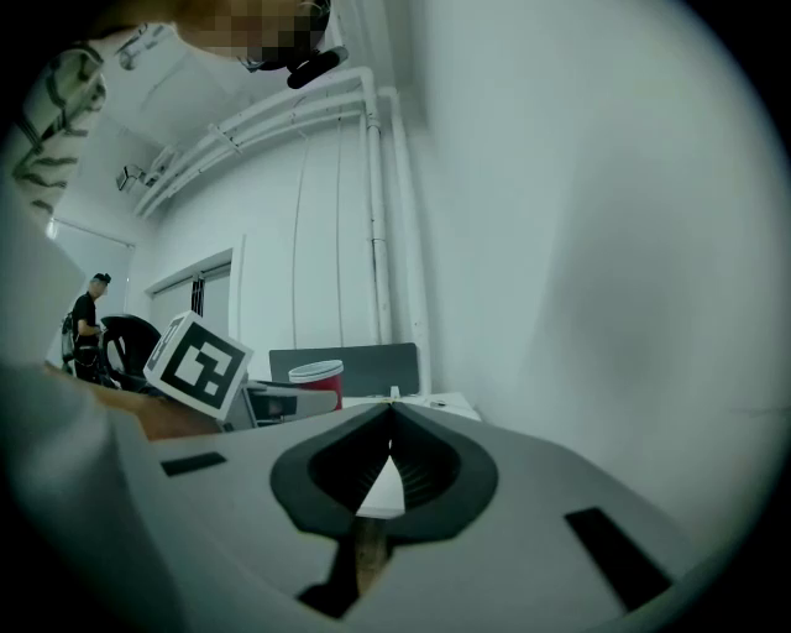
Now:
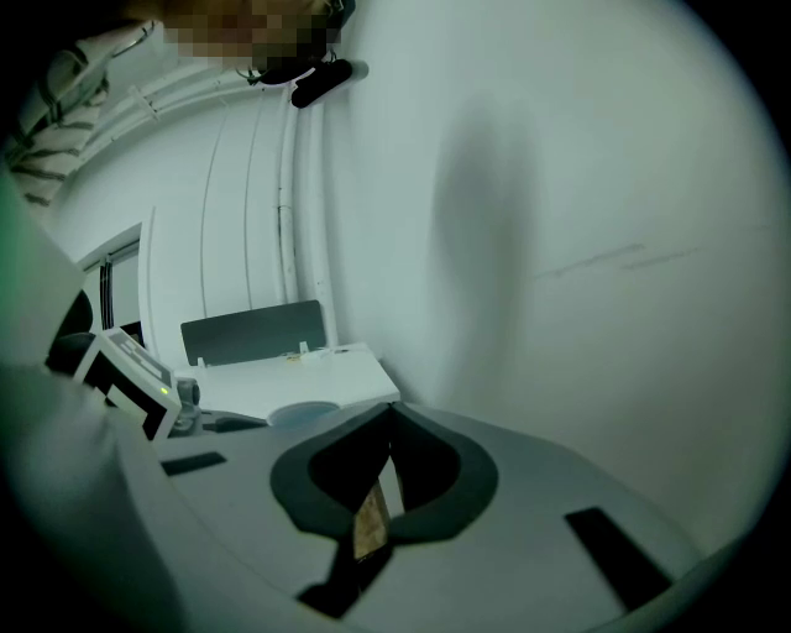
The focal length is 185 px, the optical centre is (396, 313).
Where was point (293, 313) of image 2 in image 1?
[386, 354]
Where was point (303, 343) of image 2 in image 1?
[395, 387]
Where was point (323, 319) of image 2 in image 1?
[418, 364]
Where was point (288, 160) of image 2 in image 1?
[378, 191]
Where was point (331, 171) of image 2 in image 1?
[424, 200]
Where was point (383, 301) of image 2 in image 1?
[491, 352]
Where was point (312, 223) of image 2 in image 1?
[408, 258]
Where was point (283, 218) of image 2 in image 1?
[377, 251]
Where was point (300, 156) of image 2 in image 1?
[390, 186]
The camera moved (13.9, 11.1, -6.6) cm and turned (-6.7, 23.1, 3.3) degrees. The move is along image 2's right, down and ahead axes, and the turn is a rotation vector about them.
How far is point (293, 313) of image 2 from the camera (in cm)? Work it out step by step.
In image 1: (386, 354)
Lens distortion: too large to triangulate
Depth ≈ 83.8 cm
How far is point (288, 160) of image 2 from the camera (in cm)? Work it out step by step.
In image 1: (378, 191)
Lens distortion: too large to triangulate
Depth ≈ 83.5 cm
